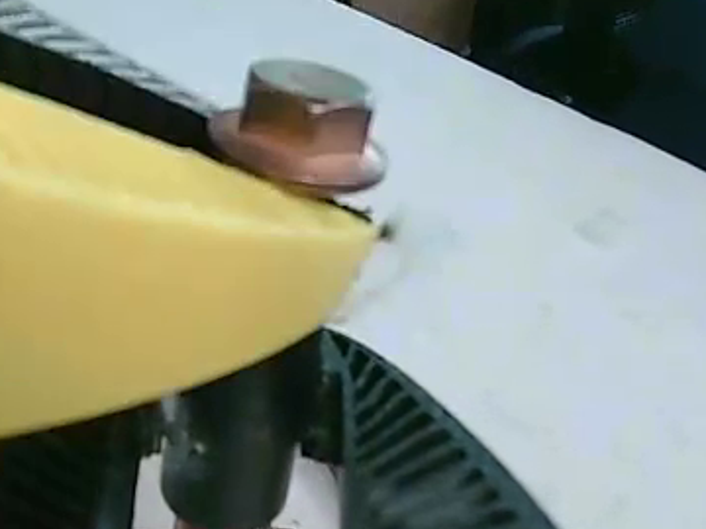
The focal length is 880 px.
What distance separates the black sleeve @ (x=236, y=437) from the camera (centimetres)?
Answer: 11.9 cm
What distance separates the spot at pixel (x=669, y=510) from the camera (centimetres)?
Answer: 28.8 cm
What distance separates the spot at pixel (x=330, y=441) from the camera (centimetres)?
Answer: 12.3 cm
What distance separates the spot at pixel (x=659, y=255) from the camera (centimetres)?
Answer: 39.3 cm
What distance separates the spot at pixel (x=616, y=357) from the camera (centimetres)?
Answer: 33.6 cm
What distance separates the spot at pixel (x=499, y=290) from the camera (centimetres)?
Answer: 34.9 cm
